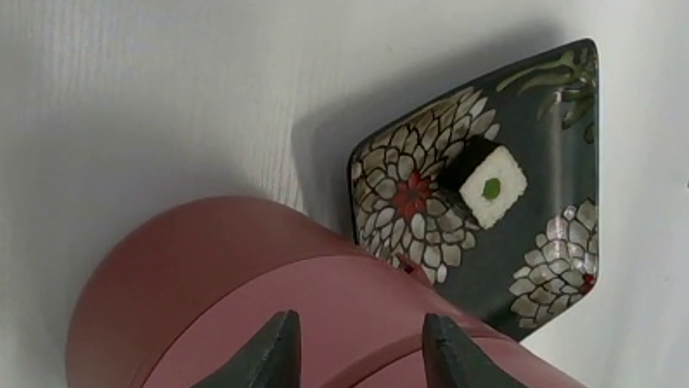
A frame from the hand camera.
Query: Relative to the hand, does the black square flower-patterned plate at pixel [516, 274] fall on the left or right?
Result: right
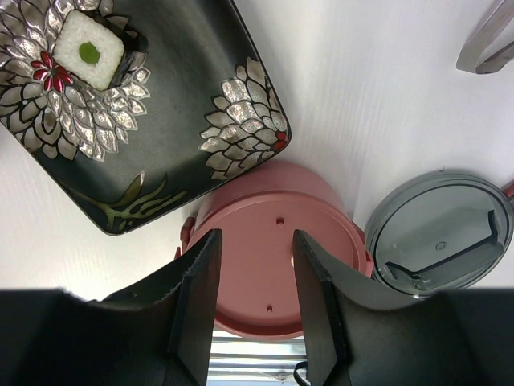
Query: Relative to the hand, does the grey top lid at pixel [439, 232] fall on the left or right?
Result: right
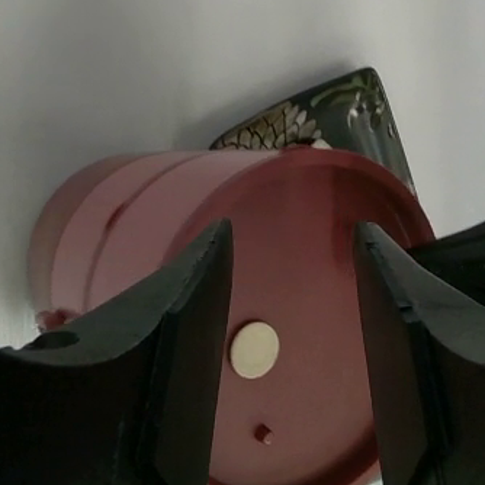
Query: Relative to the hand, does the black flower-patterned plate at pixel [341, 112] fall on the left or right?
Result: right
